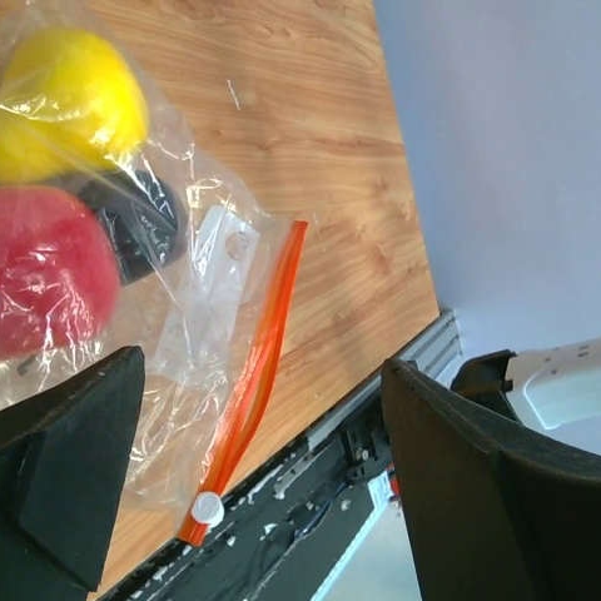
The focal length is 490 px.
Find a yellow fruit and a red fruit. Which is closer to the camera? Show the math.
Yellow fruit: at (68, 113), depth ≈ 21.8 cm
Red fruit: at (20, 276), depth ≈ 17.8 cm
Comparison: 17.8 < 21.8
Closer: red fruit
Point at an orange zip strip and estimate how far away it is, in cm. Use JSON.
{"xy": [248, 403], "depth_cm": 29.1}
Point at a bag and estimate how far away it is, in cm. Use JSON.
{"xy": [73, 232], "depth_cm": 20.1}
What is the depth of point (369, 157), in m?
0.615
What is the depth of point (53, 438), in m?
0.088
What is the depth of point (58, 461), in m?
0.091
